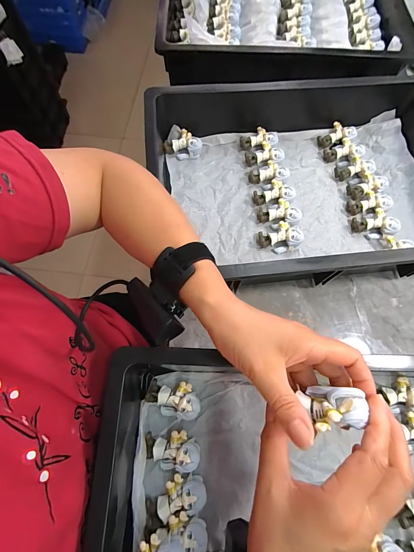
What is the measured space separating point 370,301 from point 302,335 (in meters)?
0.242

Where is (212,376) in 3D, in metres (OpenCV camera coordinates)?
(0.007, 0.122, 0.335)

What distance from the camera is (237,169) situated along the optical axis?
0.463 m

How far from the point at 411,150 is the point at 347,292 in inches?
11.30

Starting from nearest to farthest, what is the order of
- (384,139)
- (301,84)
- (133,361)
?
(133,361)
(301,84)
(384,139)

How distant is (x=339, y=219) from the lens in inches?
16.78

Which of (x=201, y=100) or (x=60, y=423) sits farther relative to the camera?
(x=201, y=100)

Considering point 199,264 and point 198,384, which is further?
point 198,384

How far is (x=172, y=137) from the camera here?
47.8 cm

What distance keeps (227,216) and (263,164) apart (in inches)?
4.71

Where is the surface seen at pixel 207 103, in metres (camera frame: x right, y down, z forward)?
(0.001, -0.276, 0.441)

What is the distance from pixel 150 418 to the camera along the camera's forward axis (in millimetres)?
321

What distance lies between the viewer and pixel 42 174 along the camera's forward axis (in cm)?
23.1

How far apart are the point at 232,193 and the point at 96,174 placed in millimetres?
232

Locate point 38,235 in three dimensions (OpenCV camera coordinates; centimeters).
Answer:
(-14.6, -3.5, 24.0)

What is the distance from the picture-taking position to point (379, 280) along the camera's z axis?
397mm

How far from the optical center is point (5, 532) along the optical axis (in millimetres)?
179

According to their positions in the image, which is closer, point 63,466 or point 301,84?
point 63,466

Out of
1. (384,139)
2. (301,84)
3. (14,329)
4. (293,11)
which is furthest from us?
(293,11)

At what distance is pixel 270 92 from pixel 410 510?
0.558 meters

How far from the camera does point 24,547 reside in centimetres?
18.4

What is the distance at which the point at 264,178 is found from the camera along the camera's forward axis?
0.442 m

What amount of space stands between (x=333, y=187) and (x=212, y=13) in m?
0.496
